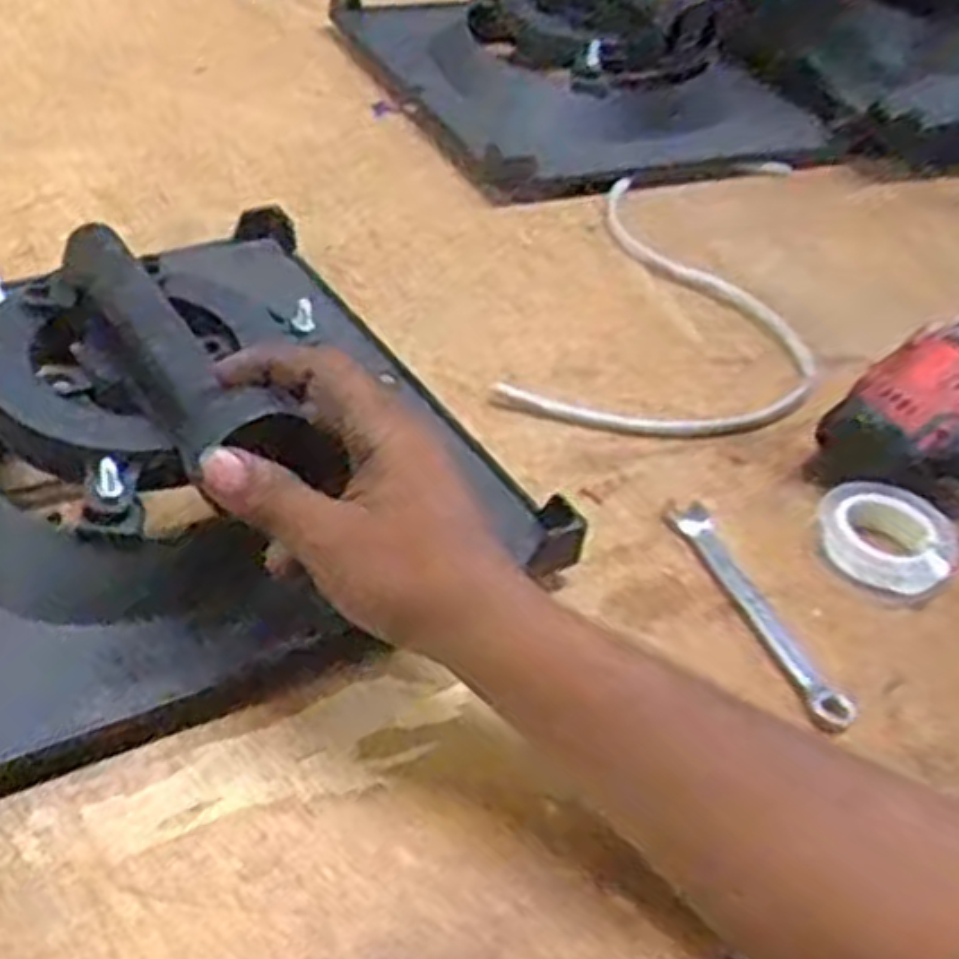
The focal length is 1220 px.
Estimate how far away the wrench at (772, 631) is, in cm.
53.8
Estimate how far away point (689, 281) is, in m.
0.692
